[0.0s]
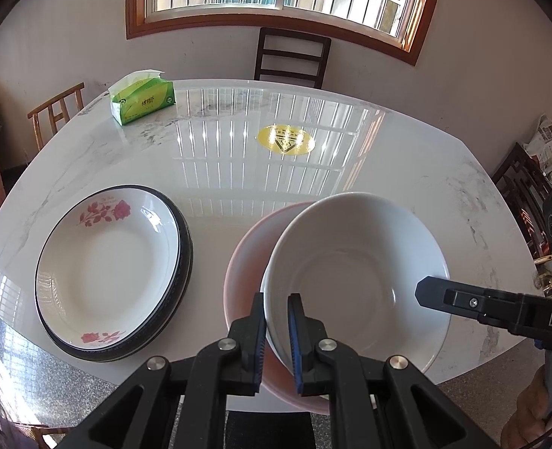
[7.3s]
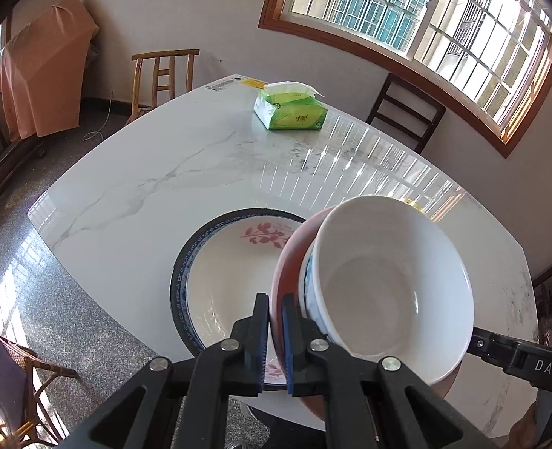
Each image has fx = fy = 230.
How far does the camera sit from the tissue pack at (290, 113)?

17.1 in.

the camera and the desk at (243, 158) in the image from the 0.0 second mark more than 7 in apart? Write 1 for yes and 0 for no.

1

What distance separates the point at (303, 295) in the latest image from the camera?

About 4.4 in.

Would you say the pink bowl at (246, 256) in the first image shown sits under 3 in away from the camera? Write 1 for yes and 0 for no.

0

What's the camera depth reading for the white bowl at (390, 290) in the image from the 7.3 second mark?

The camera is 6.0 in from the white bowl at (390, 290) in the image from the 7.3 second mark.

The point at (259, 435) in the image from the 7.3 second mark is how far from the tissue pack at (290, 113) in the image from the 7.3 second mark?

41.5 in

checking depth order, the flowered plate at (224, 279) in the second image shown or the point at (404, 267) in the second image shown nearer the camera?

The nearer one is the point at (404, 267) in the second image shown.

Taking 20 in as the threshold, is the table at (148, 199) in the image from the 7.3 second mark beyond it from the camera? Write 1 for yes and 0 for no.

0

